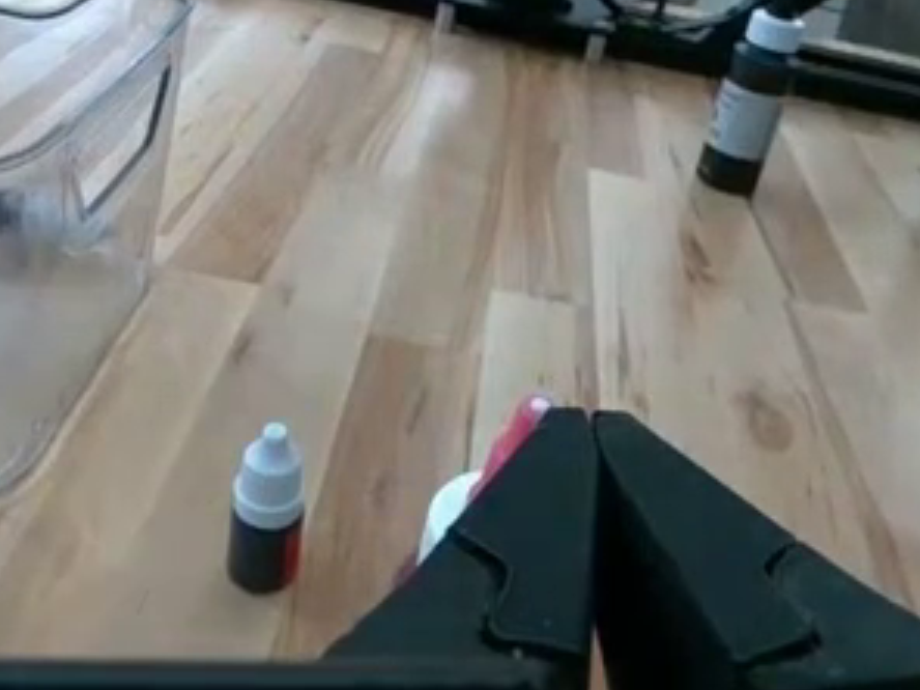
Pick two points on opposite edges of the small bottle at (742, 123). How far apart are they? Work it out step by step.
Real size ≈ 9.7 cm
Endpoints: (722, 191), (776, 15)
Size in pixels = √((776 - 722)² + (191 - 15)²) = 184 px
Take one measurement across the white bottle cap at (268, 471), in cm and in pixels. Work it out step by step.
Real size ≈ 2.7 cm
Endpoints: (268, 424), (268, 526)
Size in pixels = 526 - 424 = 102 px
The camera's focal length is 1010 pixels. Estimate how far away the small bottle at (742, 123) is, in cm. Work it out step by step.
Depth = focal length × real size / size in pixels = 1010 × 9.7 / 184 = 53.2 cm
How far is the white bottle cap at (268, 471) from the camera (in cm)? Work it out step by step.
Depth = focal length × real size / size in pixels = 1010 × 2.7 / 102 = 26.7 cm
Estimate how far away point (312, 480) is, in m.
0.308
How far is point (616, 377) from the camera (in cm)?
38.6
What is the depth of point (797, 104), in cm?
71.7
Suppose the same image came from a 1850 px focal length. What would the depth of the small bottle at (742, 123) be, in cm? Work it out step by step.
Depth = focal length × real size / size in pixels = 1850 × 9.7 / 184 = 97.5 cm
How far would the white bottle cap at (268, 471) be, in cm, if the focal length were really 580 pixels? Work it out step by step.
Depth = focal length × real size / size in pixels = 580 × 2.7 / 102 = 15.4 cm
